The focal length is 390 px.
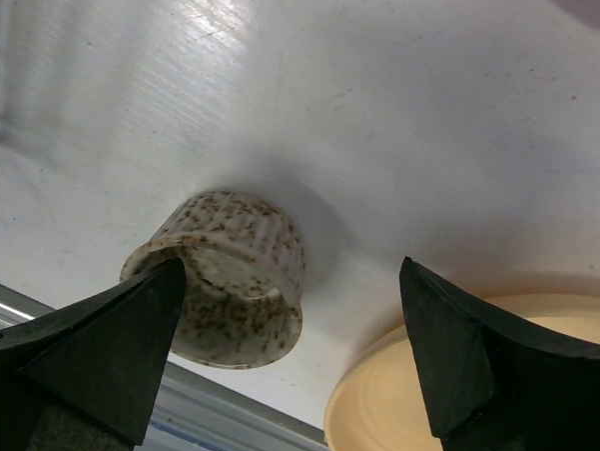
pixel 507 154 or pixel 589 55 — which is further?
pixel 507 154

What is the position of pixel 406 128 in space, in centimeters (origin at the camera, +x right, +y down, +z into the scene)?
(3.8, -3.4, 13.8)

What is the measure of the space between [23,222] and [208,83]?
0.130 metres

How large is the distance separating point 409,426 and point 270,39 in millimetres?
232

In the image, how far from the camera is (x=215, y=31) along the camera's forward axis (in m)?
0.129

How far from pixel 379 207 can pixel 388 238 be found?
0.016 m

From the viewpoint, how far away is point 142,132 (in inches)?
6.12

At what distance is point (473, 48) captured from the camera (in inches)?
4.72

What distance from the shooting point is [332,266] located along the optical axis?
0.181m

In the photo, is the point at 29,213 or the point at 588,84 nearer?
the point at 588,84

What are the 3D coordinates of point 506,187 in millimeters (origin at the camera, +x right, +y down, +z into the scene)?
(77, -14, 145)

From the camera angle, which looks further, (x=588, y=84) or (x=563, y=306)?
(x=563, y=306)

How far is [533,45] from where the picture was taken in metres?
0.117

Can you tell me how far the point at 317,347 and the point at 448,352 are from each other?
0.127 metres

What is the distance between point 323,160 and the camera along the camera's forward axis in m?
0.151

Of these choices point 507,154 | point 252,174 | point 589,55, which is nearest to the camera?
point 589,55

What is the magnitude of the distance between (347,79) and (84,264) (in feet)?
0.545

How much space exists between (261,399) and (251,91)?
0.658 feet

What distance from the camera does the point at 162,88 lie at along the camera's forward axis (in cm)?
14.4

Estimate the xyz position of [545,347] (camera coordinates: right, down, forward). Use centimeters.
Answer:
(4.4, 2.2, 6.9)

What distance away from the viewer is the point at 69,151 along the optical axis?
0.166 metres

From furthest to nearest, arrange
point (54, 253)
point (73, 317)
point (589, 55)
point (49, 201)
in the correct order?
point (54, 253) → point (49, 201) → point (589, 55) → point (73, 317)

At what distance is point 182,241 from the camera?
5.14 inches
